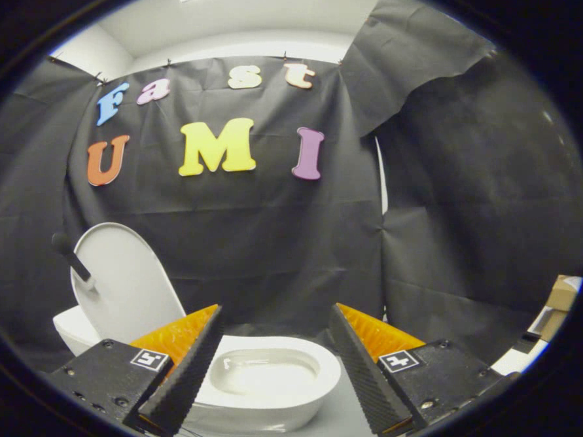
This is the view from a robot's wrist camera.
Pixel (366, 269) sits 40.8 inches from the camera.
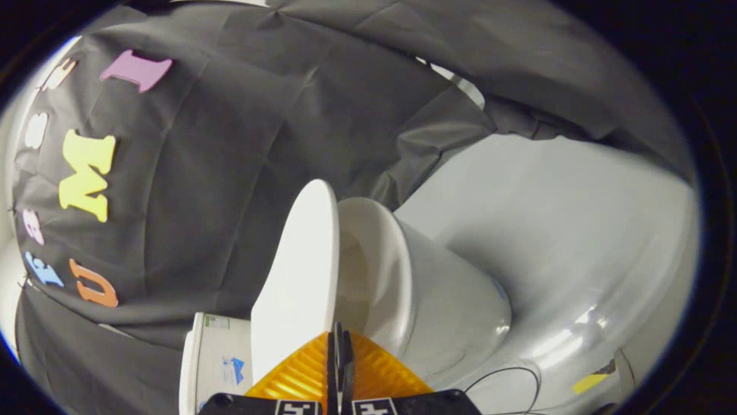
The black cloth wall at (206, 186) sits 30.0 inches from the camera.
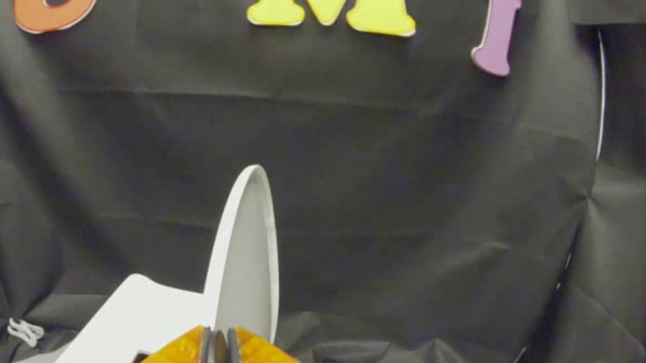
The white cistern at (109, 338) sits 12.5 inches from the camera.
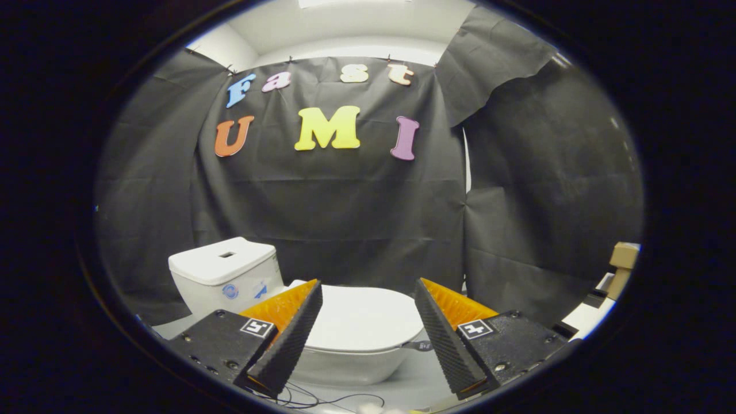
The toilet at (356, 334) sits 14.2 inches from the camera.
